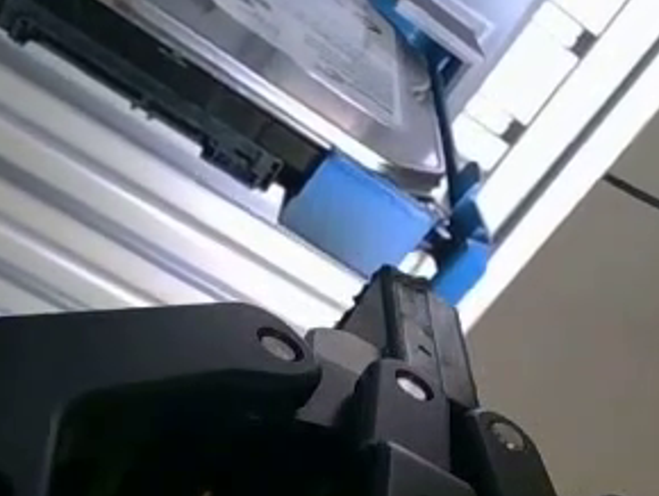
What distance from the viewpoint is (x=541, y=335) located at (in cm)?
139.0

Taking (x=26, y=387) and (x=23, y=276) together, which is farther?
(x=23, y=276)

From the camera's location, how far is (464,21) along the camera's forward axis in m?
0.310

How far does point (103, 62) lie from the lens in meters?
0.180

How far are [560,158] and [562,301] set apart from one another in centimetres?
104.5

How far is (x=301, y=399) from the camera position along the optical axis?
0.361 feet

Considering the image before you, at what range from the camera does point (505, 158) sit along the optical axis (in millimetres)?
359

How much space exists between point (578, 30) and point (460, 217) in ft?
0.549

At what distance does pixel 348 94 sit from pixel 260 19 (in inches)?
1.04

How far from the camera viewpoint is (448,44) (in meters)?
0.308

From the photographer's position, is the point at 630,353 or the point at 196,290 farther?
the point at 630,353

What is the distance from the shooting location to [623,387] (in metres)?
1.444

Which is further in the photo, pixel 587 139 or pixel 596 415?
pixel 596 415

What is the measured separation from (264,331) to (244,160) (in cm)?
8.1

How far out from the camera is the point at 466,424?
0.122 meters

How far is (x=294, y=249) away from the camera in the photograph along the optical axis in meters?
0.374

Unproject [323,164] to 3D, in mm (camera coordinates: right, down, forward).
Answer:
(-1, -16, 186)

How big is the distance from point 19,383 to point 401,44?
222 millimetres

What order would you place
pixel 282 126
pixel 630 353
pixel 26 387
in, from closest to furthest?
pixel 26 387 → pixel 282 126 → pixel 630 353

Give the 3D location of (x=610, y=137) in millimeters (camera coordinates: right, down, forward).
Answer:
(109, -42, 351)

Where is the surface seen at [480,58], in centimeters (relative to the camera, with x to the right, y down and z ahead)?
(5.1, -6.3, 31.1)

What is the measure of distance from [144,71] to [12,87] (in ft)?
0.630

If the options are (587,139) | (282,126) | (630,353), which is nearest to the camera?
(282,126)
